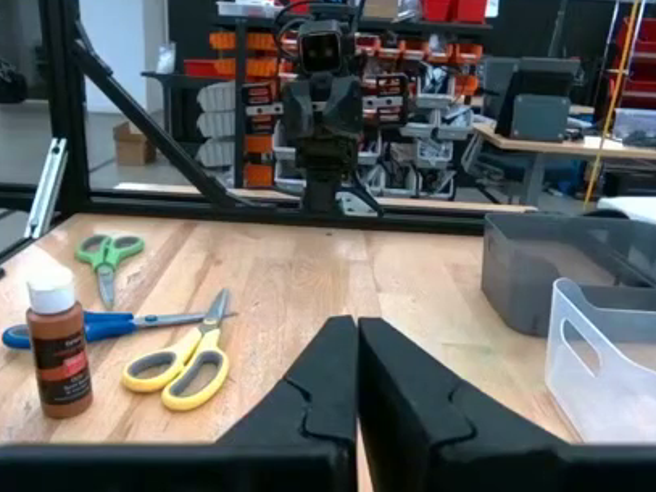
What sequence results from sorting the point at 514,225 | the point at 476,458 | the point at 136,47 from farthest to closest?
the point at 136,47 → the point at 514,225 → the point at 476,458

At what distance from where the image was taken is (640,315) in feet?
1.480

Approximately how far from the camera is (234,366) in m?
0.415

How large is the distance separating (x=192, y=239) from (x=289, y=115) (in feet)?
0.730

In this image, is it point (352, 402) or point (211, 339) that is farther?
point (211, 339)

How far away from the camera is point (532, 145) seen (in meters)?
2.245

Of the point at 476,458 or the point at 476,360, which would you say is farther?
the point at 476,360

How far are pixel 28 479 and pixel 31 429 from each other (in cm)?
35.7

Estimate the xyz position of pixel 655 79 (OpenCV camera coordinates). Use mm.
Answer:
(2309, -1174, 3794)

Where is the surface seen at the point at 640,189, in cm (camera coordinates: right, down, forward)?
(170.2, -30.8, 292.5)

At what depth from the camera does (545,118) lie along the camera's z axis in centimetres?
230.0

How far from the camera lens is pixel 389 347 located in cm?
8.9

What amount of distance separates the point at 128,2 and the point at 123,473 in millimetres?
4599

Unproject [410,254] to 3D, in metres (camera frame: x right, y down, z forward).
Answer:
(0.105, 0.011, 0.682)

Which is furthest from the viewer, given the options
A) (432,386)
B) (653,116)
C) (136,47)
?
(136,47)

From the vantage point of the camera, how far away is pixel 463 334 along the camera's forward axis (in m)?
0.493

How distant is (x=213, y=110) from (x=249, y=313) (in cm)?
230.5

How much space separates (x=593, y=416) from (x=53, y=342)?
35.0 centimetres

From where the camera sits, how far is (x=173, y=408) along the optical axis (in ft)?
1.175

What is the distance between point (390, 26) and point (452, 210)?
1615 millimetres

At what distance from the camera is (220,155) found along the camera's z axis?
2750 millimetres

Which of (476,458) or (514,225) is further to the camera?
(514,225)

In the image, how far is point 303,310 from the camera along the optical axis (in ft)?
1.679
